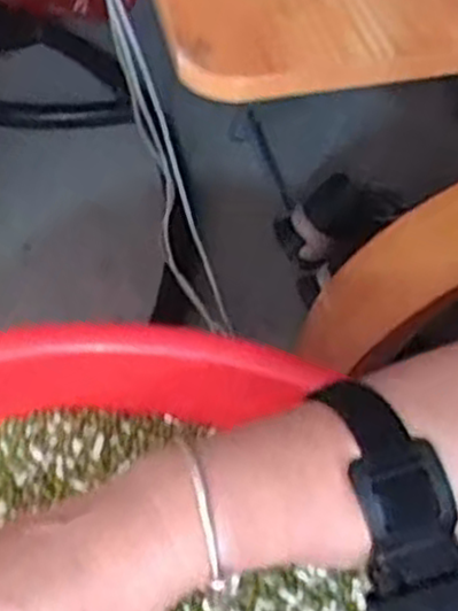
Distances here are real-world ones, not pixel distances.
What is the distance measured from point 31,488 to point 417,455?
0.705 feet

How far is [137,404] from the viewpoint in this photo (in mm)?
483

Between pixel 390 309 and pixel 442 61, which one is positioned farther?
pixel 390 309

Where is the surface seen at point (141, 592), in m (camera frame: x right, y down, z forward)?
(-0.032, 0.101, 0.320)

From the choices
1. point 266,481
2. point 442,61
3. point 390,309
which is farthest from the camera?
point 390,309

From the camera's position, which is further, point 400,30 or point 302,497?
point 400,30

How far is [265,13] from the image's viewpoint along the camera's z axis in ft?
1.48

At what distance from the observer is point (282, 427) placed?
0.36 metres

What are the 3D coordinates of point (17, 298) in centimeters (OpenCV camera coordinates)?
(-31.2, -1.1, 123.0)

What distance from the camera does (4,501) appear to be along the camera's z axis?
463 millimetres

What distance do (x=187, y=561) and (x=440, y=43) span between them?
0.958 feet

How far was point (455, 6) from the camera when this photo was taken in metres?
0.46

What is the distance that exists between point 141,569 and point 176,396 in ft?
0.53

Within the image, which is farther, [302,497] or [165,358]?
[165,358]

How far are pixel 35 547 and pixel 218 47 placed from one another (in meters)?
0.26

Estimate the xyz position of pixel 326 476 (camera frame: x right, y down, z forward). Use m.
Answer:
(0.037, 0.065, 0.348)

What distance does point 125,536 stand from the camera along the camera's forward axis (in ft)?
1.06

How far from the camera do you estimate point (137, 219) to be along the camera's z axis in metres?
1.26

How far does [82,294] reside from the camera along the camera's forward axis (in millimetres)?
1253

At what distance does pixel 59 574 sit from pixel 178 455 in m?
0.06

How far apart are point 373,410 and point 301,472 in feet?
0.15

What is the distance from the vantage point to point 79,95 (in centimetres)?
140.9

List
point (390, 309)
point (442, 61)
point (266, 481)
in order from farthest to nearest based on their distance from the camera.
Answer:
1. point (390, 309)
2. point (442, 61)
3. point (266, 481)
